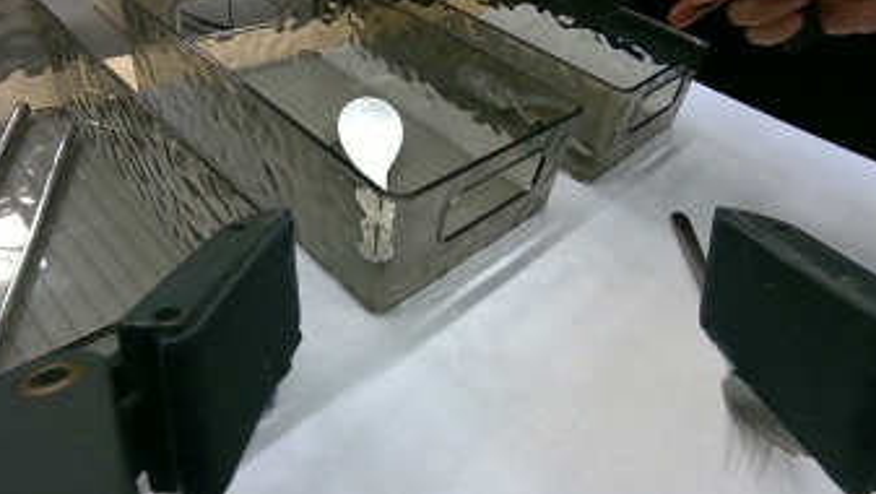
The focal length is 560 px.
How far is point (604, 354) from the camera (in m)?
0.28
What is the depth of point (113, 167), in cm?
32.2
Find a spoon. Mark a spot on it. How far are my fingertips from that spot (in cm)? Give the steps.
Where the fingertips would meet: pixel (508, 233), depth ≈ 11.2 cm
Spoon: pixel (370, 128), depth ≈ 36.9 cm
Ahead = object depth - fingertip depth = 36.9 - 11.2 = 25.7 cm
Right of the fingertips ≈ -6.6 cm
Down from the fingertips ≈ -5.3 cm
Distance = sqrt(ahead^2 + right^2 + down^2) = sqrt(25.7^2 + (-6.6)^2 + (-5.3)^2) = 27.1 cm
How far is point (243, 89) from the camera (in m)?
0.28
